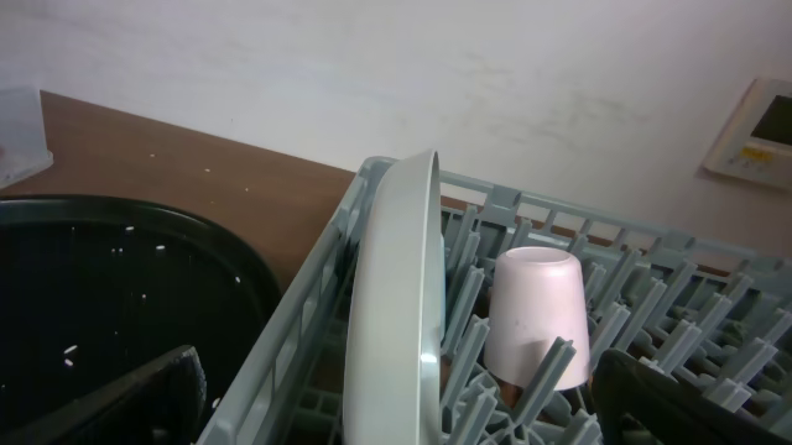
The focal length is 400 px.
Query: State the lateral offset of the plate at pixel [402, 297] with respect to the gripper tips.
Result: 0.3 cm right.
Query: What's the along-axis gap between the gripper tips and the pink cup at pixel [535, 314]?
Result: 14.7 cm.
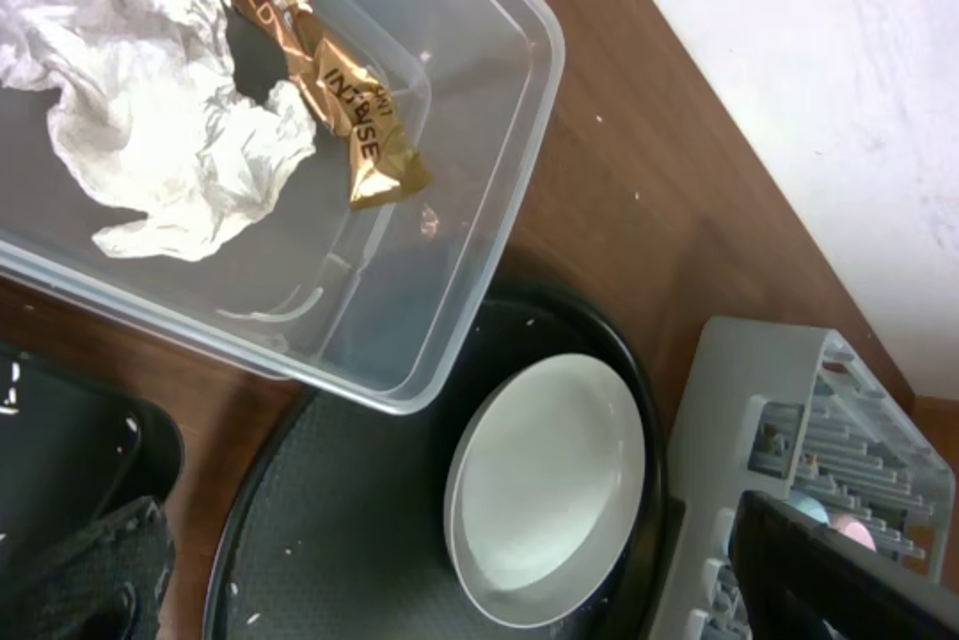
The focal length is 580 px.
Query: State the lateral offset of the white tissue at pixel [155, 114] with respect to the gripper tips.
Result: 11.8 cm left.
Query: What's the along-axis gap between the gripper tips and the white tissue at pixel [155, 114]?
Result: 16.7 cm.
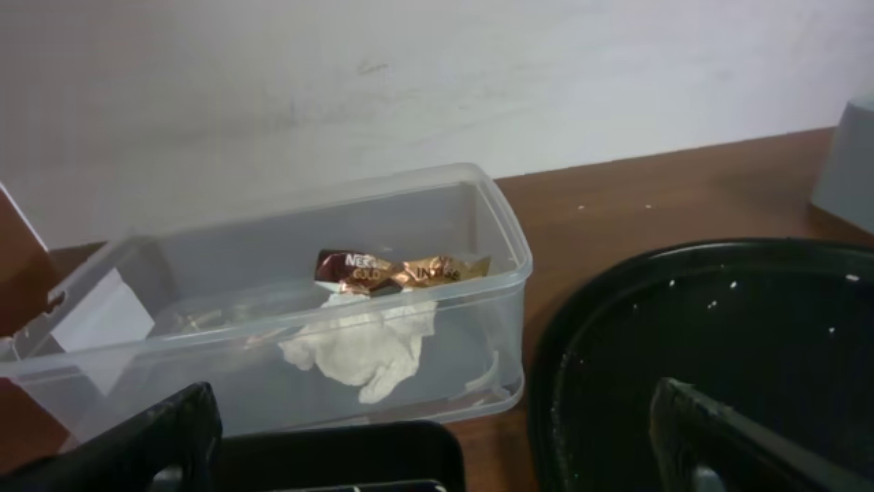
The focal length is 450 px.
Query: State the lateral offset of the wrapper at pixel [398, 271] with respect to the gripper tips.
Result: 3.6 cm left.
Query: What's the along-axis gap between the gripper tips and the tissue at pixel [362, 347]?
Result: 13.8 cm.
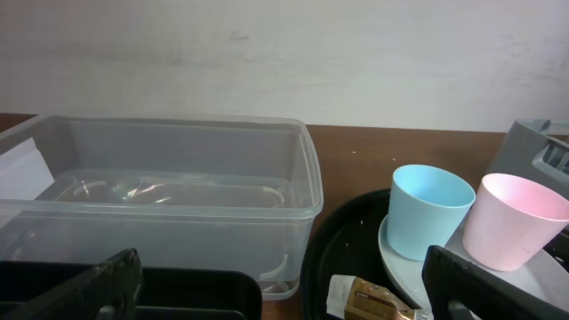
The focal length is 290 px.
Query: State the lateral offset of the tub at pixel [160, 192] with respect to the gripper tips.
Result: 17.1 cm left.
Query: What's the along-axis gap between the gripper tips and the tub at pixel [160, 192]?
Result: 26.4 cm.
